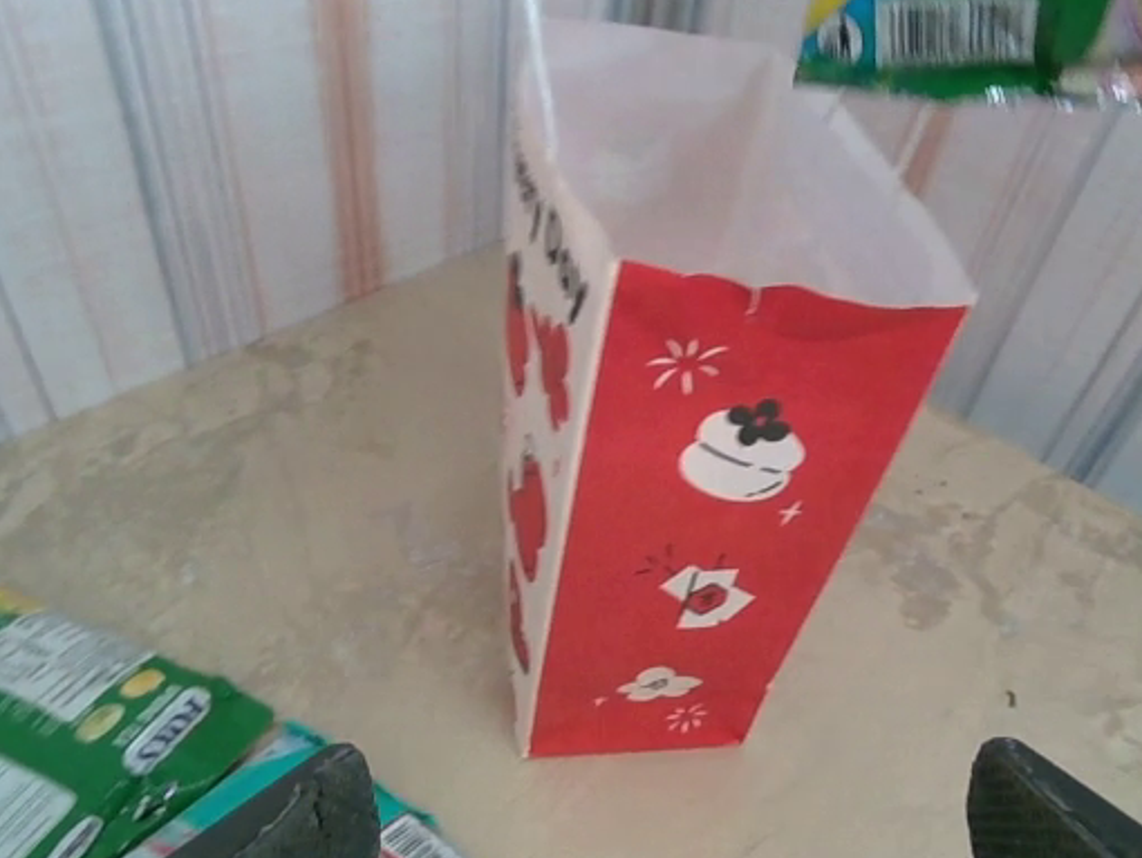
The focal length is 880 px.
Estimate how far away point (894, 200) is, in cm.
32.9
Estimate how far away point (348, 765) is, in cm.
8.8
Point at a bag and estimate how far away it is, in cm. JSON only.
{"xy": [740, 303], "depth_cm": 25.1}
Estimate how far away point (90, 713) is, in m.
0.364
